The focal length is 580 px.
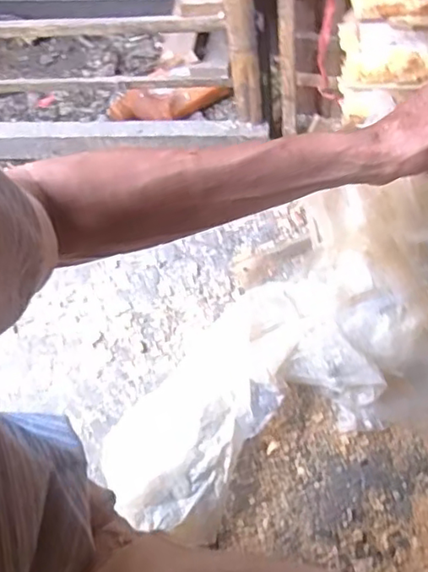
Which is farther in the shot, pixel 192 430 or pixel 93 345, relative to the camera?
pixel 93 345

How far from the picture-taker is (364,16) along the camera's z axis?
1.914 ft

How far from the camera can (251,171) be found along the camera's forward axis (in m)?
0.430

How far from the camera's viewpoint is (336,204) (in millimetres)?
704

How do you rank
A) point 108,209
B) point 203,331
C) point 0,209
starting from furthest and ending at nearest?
1. point 203,331
2. point 108,209
3. point 0,209

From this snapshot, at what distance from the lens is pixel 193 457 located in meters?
0.664

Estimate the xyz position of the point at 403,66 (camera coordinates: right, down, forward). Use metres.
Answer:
(0.212, -0.245, 0.616)

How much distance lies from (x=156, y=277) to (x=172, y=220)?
390mm

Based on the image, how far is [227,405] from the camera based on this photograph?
0.686m

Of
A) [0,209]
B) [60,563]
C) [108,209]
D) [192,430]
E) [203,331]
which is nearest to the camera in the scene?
[0,209]

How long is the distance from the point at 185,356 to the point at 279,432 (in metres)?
0.153

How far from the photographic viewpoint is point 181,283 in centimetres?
81.9

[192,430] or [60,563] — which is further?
[192,430]

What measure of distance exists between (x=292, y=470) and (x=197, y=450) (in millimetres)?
113

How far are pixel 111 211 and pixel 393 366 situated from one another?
41.4cm

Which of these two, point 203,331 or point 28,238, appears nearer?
point 28,238

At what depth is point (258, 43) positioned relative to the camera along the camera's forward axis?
72.2 centimetres

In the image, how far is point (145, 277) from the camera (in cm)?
82.9

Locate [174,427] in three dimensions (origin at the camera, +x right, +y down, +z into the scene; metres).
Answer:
(-0.044, 0.159, 0.692)

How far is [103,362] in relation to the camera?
78.1 cm

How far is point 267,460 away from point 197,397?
10.8 cm

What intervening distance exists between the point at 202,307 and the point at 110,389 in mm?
156

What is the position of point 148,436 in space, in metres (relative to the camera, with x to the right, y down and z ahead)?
(-0.074, 0.170, 0.699)
